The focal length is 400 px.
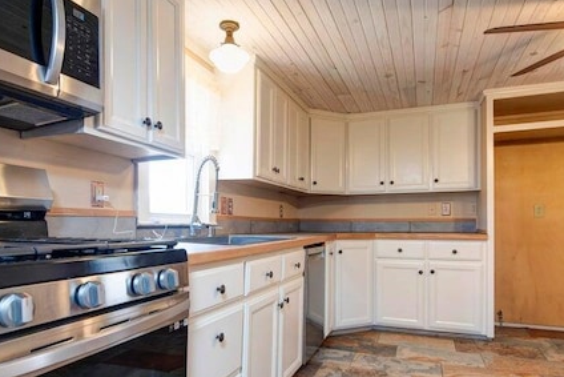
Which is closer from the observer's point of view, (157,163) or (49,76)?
(49,76)

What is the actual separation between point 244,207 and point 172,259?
2067 millimetres

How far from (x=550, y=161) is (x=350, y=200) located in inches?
75.3

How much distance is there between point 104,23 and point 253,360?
148 centimetres

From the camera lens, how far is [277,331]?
2054mm

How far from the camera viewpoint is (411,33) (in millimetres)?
2541

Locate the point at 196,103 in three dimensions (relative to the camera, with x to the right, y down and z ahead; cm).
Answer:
(-57, -56, 272)

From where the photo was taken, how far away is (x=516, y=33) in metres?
2.53

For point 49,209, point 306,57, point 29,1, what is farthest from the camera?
point 306,57

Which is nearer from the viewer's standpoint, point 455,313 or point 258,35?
point 258,35

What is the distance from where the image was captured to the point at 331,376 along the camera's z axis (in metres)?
2.54

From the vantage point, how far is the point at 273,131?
3.18 metres

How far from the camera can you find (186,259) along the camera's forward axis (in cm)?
127

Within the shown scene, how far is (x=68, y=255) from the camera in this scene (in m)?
0.91

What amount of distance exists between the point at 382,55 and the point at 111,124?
6.58ft

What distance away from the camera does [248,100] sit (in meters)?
2.88

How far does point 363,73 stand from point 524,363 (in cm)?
241

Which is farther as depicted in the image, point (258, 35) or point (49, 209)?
point (258, 35)

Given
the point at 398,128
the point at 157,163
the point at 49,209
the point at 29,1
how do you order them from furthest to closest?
the point at 398,128, the point at 157,163, the point at 49,209, the point at 29,1

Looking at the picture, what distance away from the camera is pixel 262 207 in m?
3.63

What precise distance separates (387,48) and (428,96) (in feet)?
3.81

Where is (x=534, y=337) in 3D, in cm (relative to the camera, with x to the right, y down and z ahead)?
(219, 130, 346)

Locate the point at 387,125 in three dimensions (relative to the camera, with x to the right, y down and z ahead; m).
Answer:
(1.06, -0.62, 4.13)
